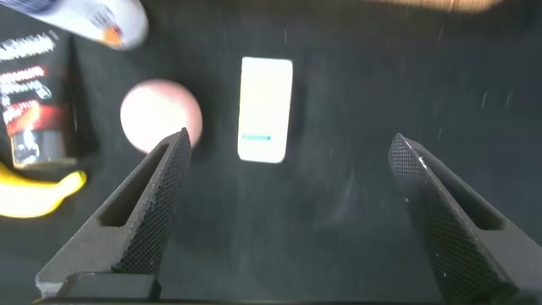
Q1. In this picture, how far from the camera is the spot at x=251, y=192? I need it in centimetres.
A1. roughly 27.7 cm

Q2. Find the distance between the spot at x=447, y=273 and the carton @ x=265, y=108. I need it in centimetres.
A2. roughly 17.0 cm

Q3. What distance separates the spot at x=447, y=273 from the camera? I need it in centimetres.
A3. roughly 8.4 cm

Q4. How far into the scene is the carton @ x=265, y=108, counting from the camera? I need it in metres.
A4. roughly 0.225 m

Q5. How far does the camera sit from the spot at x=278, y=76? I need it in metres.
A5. roughly 0.220 m

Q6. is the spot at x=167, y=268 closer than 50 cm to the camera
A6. yes

